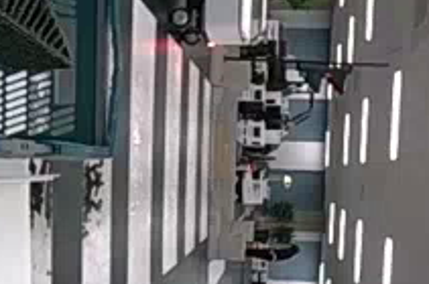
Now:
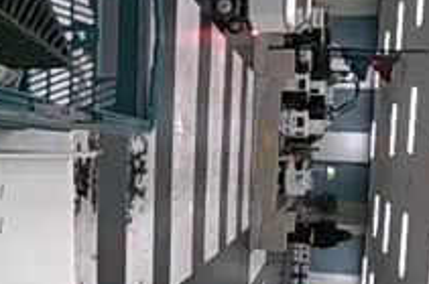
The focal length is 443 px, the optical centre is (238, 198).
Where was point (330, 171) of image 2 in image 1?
[287, 179]
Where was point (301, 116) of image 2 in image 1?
[258, 126]
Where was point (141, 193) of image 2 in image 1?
[97, 206]
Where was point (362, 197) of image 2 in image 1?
[318, 205]
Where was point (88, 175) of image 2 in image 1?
[42, 190]
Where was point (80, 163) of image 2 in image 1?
[35, 183]
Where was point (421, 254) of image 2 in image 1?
[375, 260]
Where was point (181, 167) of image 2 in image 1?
[139, 178]
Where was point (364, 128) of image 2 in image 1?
[319, 137]
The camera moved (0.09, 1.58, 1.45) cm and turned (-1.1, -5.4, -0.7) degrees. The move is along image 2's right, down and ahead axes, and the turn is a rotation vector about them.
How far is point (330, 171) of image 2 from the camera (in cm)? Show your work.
In image 1: (287, 179)
Lens distortion: small
With the camera's turn undone = (287, 179) rotated by (1.1, 5.4, 0.7) degrees = (330, 171)
Shift in x = 330 - 330 = 0 px, too small to triangulate
Estimated depth ≈ 1273.4 cm
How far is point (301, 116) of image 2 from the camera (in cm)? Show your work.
In image 1: (258, 126)
Lens distortion: small
With the camera's turn undone = (258, 126) rotated by (1.1, 5.4, 0.7) degrees = (301, 117)
Shift in y = 117 - 116 = 1 px, too small to triangulate
Estimated depth ≈ 896.1 cm
